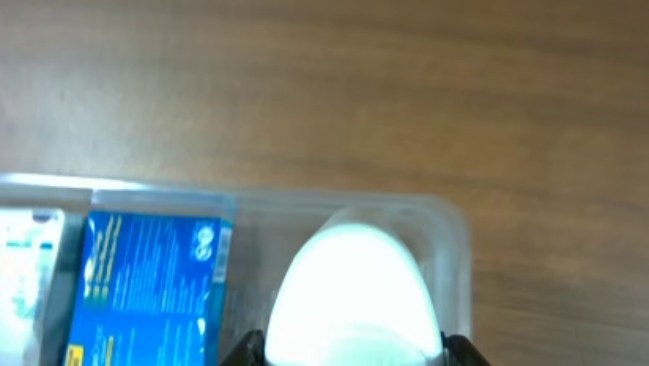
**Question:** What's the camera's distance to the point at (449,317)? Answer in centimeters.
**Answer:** 31.1

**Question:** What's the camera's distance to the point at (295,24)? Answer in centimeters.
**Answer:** 36.2

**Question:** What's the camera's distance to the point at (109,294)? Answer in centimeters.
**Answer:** 30.4

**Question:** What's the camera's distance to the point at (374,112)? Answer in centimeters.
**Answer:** 34.2

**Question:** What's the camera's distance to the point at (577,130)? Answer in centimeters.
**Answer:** 32.3

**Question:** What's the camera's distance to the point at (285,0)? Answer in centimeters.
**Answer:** 36.7

